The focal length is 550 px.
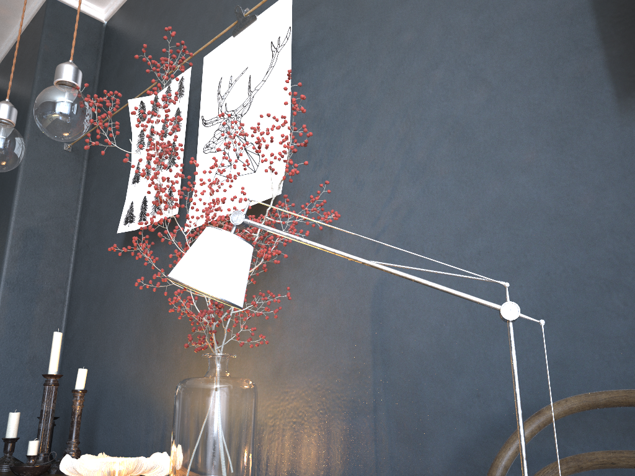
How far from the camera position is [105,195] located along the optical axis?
99.6 inches

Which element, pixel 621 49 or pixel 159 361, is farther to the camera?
pixel 159 361

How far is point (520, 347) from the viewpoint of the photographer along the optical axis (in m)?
0.99

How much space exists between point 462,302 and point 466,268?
7 cm

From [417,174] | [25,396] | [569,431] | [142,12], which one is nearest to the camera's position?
[569,431]

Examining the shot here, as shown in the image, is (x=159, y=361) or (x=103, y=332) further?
(x=103, y=332)

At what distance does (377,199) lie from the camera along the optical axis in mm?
1316

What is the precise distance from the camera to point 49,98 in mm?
1094

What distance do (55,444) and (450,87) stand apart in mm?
2179

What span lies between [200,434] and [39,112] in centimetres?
72

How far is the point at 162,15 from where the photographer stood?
8.16ft

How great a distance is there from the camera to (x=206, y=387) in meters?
1.13

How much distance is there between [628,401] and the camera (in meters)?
0.77

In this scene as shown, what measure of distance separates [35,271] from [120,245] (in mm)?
524

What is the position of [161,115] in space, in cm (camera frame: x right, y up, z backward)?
(-58, 49, -205)

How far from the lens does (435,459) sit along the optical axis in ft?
3.50

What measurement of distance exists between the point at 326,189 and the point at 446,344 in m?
0.55

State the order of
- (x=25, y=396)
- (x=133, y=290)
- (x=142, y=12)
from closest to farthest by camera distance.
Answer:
(x=133, y=290)
(x=25, y=396)
(x=142, y=12)

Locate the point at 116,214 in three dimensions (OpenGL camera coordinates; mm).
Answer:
(-874, 142, -2397)

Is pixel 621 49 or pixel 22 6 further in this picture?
pixel 22 6

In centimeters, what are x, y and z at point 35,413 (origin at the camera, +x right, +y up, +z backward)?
(-123, -73, -239)

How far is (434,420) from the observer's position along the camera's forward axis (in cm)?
109

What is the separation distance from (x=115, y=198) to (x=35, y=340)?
2.39ft
